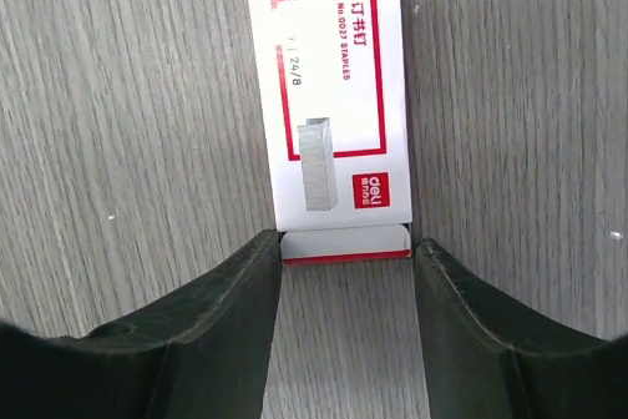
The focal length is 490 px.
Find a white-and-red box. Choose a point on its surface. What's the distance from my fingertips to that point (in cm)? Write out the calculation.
Where the fingertips would meet: at (345, 247), depth ≈ 14.9 cm
White-and-red box: at (325, 23), depth ≈ 12.2 cm
Ahead = object depth − fingertip depth = 12.2 − 14.9 = -2.7 cm
Right of the fingertips ≈ -0.4 cm
Down from the fingertips ≈ -5.9 cm
Straight-line distance = √(ahead² + right² + down²) = √((-2.7)² + (-0.4)² + (-5.9)²) = 6.5 cm
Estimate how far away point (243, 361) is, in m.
0.10
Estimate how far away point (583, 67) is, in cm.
13.7
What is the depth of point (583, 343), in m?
0.07
